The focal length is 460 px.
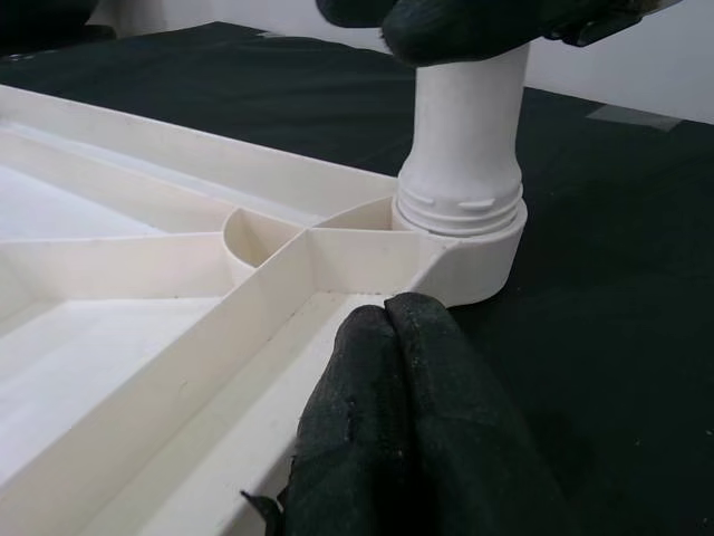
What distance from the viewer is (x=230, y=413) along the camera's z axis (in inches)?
6.41

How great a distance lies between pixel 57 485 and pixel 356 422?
10.2 cm

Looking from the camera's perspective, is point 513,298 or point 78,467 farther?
point 513,298

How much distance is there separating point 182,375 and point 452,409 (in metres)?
0.117

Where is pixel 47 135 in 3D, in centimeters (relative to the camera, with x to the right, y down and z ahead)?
(-23.1, -10.1, 33.2)

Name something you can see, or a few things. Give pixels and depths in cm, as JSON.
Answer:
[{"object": "socket", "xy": [482, 266], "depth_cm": 20.1}]

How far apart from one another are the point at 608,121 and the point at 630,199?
5.74 inches

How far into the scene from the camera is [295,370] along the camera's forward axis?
17.3 centimetres

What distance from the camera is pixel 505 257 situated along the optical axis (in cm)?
20.7

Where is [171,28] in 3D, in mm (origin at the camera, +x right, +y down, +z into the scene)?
(-389, -505, 930)

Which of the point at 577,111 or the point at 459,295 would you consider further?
the point at 577,111

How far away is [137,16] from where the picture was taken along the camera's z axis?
38.66 inches

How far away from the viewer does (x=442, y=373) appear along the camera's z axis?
6.5cm

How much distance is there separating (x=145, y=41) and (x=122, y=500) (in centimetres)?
90.6

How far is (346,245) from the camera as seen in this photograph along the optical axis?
18.9 cm

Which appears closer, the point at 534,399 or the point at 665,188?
the point at 534,399

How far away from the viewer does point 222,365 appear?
0.168m

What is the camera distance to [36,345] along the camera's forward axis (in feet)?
0.671
